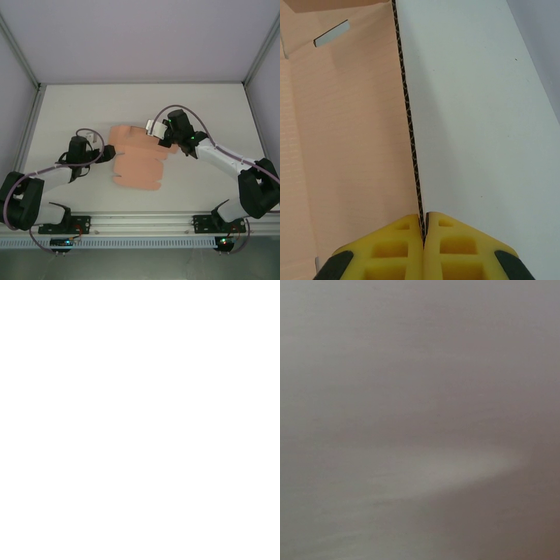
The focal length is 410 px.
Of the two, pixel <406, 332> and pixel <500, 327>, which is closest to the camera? pixel <406, 332>
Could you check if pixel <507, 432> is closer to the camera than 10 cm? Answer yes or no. no
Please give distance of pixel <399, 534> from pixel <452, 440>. roughly 4.4 cm
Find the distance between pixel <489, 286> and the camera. roughly 20.2 cm
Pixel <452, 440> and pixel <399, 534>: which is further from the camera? pixel <452, 440>
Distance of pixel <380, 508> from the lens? roughly 14.2 cm
